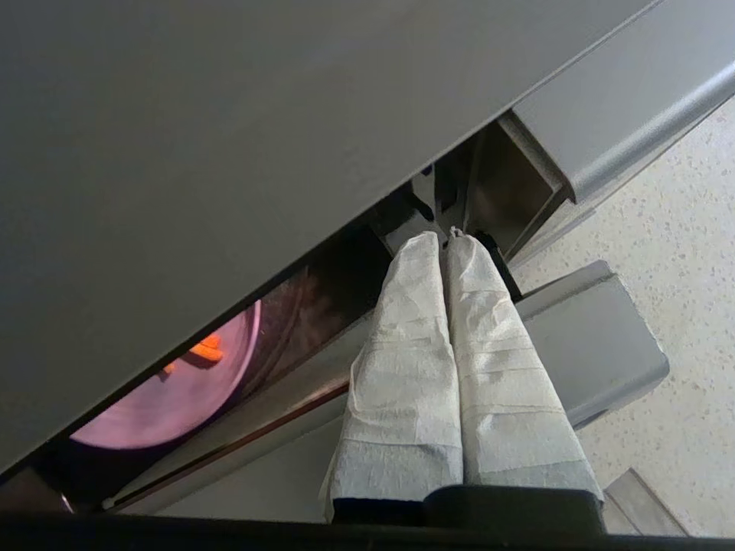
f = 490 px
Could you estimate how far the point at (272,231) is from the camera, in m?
around 0.115m
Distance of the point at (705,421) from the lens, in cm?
around 36.6cm
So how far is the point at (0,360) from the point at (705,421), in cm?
around 43.8cm
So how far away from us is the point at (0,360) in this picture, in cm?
around 10.9cm
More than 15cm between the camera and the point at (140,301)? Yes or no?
no
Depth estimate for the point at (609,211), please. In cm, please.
around 38.1cm
